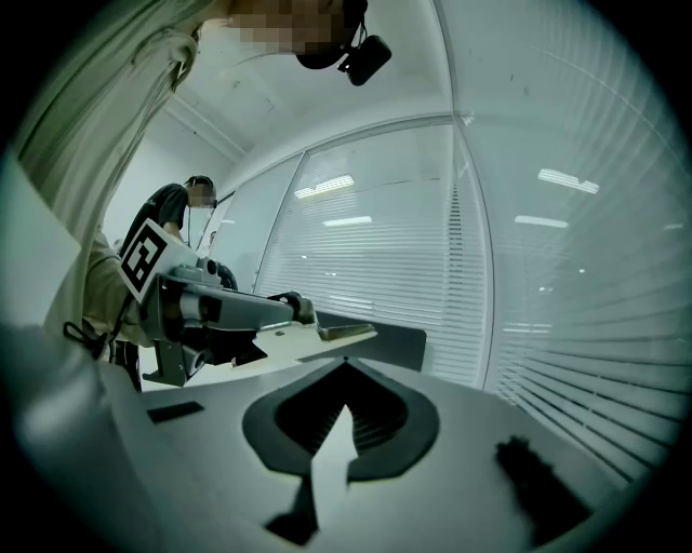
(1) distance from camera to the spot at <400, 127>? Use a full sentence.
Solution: The spot at <400, 127> is at a depth of 77.9cm.
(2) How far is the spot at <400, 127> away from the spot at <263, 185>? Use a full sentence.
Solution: The spot at <400, 127> and the spot at <263, 185> sit about 113.7cm from each other.
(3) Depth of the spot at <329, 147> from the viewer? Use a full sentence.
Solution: The depth at the spot at <329, 147> is 99.8cm.
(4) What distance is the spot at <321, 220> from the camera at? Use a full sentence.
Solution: The z-distance from the camera to the spot at <321, 220> is 82.1cm.
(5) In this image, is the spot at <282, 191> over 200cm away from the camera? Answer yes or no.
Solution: No.
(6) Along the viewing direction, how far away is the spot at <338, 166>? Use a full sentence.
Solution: The spot at <338, 166> appears at a camera distance of 88.5cm.
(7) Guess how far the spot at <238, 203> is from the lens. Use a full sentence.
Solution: Looking through the camera, the spot at <238, 203> is about 132.7cm away.
